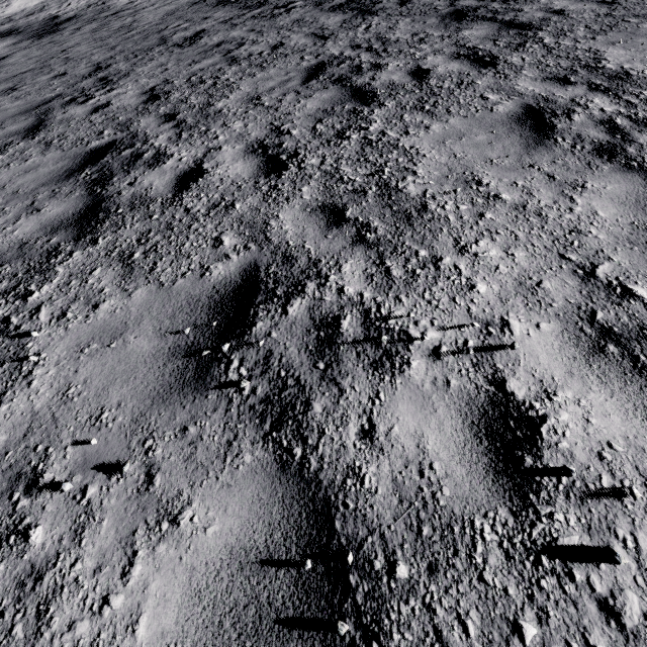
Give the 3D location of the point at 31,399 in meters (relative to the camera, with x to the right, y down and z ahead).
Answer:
(-1.95, 0.51, 2.17)

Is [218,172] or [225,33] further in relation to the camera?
[225,33]

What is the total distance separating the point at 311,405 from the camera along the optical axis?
1.95 meters

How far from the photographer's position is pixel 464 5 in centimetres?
774

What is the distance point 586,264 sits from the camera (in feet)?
8.03

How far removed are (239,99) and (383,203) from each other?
13.3ft

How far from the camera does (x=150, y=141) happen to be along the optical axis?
4766mm

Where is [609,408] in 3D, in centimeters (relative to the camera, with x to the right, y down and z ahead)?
(159, 47, 180)

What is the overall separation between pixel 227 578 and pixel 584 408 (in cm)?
205

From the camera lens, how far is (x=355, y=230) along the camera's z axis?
9.53ft

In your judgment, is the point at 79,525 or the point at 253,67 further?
the point at 253,67

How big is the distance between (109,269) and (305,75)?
17.0 ft

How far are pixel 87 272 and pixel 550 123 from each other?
5181mm

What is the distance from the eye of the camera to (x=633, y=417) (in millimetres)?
1763

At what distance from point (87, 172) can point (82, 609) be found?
15.9 feet

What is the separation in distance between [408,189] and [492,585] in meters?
3.07

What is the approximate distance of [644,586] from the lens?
1353mm

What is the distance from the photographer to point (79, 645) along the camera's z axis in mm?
1396

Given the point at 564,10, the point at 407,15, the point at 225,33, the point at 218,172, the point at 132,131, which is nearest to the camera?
the point at 218,172

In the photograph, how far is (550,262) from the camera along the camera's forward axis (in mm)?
2484

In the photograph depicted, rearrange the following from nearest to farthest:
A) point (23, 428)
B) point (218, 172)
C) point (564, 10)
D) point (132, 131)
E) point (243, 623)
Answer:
point (243, 623)
point (23, 428)
point (218, 172)
point (132, 131)
point (564, 10)

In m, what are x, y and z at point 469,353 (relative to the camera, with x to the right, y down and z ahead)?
(0.91, 0.19, 2.02)

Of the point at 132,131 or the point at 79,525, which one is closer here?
the point at 79,525
